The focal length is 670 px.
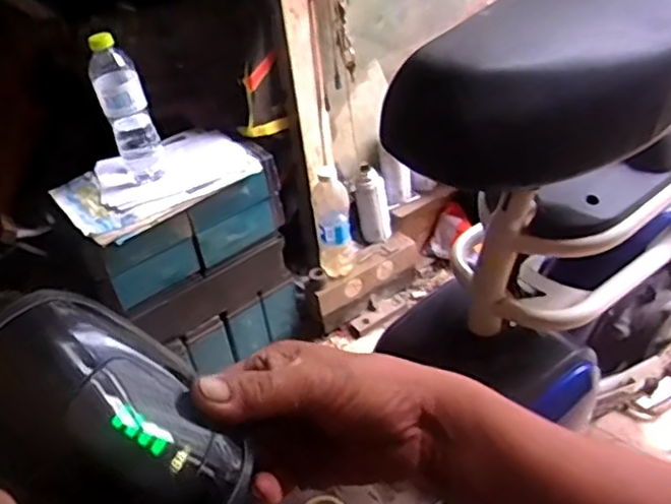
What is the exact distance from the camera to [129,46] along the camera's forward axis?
131.1 centimetres

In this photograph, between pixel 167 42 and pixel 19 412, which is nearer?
pixel 19 412

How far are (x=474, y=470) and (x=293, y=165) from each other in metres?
0.925

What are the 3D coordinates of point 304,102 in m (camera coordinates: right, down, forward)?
(-0.054, -0.260, 1.155)

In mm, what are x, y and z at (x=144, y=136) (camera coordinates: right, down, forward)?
(-296, -179, 1035)

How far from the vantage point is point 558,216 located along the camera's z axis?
2.210 ft

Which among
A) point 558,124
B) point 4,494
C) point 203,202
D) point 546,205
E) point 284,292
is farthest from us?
point 284,292

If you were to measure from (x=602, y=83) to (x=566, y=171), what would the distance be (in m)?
0.076

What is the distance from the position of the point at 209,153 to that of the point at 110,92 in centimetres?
19.8

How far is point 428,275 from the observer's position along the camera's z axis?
4.824 feet

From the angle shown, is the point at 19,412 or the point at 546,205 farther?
the point at 546,205

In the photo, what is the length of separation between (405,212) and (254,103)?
0.431 metres

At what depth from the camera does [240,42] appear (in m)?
1.192

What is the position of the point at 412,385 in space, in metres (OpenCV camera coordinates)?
(0.042, 0.073, 0.363)

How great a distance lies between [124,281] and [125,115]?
0.820ft

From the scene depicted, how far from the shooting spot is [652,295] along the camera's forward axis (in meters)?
0.929

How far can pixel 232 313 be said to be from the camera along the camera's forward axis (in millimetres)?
1200

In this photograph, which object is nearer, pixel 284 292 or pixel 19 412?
pixel 19 412

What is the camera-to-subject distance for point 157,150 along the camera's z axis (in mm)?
1058

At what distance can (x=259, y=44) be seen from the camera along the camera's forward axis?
111.2cm

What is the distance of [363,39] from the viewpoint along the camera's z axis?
1222 millimetres

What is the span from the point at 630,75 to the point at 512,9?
0.139 meters

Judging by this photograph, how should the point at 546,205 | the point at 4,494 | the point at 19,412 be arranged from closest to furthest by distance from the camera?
1. the point at 4,494
2. the point at 19,412
3. the point at 546,205
